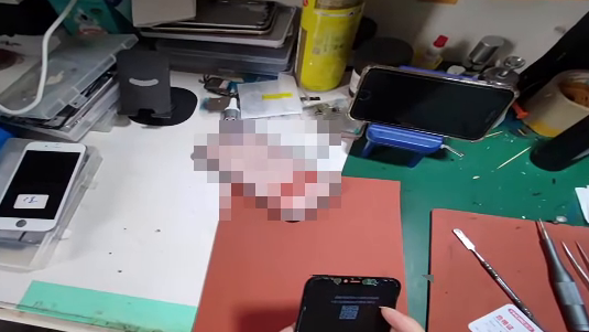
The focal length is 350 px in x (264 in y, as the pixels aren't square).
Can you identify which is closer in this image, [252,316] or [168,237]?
[252,316]

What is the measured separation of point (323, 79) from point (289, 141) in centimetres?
13.2

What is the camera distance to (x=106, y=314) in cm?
28.2

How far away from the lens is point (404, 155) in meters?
0.420

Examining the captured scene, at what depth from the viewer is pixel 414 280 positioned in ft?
1.096

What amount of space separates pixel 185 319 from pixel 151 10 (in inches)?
18.52

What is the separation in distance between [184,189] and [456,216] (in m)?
0.296

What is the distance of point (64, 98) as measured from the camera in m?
0.352

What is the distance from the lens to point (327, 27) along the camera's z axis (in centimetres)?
42.0

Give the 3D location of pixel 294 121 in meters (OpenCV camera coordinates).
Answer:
(-0.003, -0.069, 0.453)

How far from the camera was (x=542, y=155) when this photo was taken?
450 mm

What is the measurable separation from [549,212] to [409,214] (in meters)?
0.152

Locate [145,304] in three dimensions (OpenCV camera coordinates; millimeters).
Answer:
(-140, 171, 292)

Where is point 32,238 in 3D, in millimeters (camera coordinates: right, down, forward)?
(-264, 94, 317)

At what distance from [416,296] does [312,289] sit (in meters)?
0.171

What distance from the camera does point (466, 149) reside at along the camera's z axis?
1.483ft

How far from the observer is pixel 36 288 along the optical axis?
0.295m

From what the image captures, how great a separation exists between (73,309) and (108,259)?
6.8 centimetres

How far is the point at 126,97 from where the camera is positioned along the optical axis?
0.408 m
